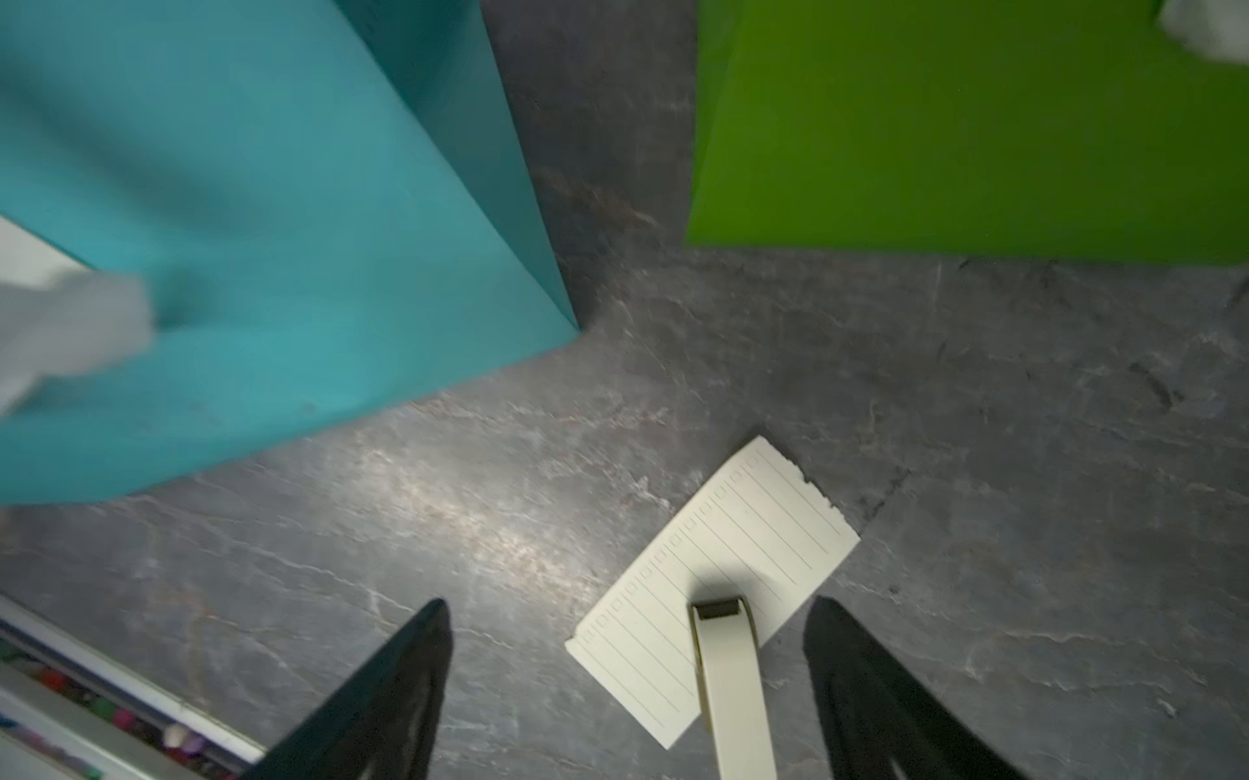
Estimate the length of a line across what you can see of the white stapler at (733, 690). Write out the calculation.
True span ≈ 2.7 cm
Endpoints: (699, 695), (762, 686)
Span in the image = sqrt((762 - 699)^2 + (695 - 686)^2) = 64 px
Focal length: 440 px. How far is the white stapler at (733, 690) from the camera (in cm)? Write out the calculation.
Depth = focal length * true span / span in the image = 440 * 2.7 / 64 = 18.6 cm
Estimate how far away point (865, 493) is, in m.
0.209
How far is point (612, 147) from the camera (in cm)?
20.7
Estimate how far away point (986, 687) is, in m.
0.210
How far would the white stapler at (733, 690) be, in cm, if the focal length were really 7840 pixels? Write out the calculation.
Depth = focal length * true span / span in the image = 7840 * 2.7 / 64 = 330.8 cm
